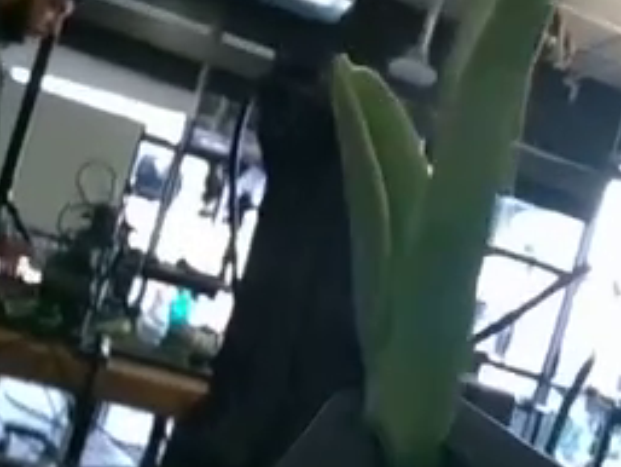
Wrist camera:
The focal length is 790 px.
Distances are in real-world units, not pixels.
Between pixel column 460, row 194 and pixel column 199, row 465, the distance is 43 cm.
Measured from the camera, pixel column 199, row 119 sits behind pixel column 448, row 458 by 425 cm.
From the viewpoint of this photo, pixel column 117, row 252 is 155 cm away.
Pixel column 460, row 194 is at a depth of 9 cm.
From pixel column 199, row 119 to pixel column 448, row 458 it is 434 cm.
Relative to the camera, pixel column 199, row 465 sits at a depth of 49 cm.
